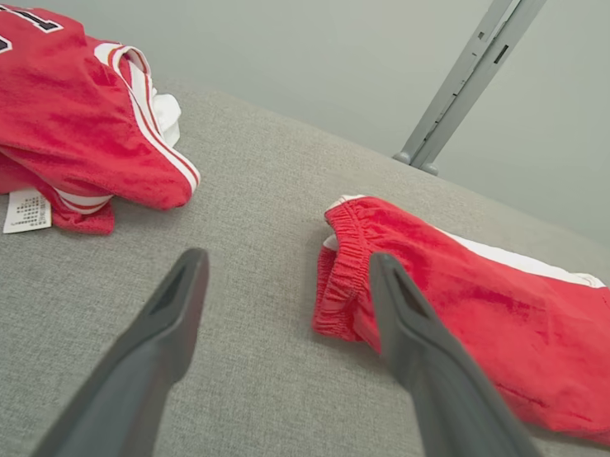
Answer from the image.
- To bring the garment at pixel x=17, y=112 to the middle of the view, should the viewport pan left or right?
- left
- Which border of the frame, right or left, lies furthest from the white care tag at pixel x=29, y=215?
- right
- If the garment at pixel x=17, y=112 were pushed directly away from the centre of the photo, which way would it move in the image, left or right?
- left
- If the arm reached for the image centre instead of the white care tag at pixel x=29, y=215, which way would it need to shift to reach the white care tag at pixel x=29, y=215, left or right?
- left
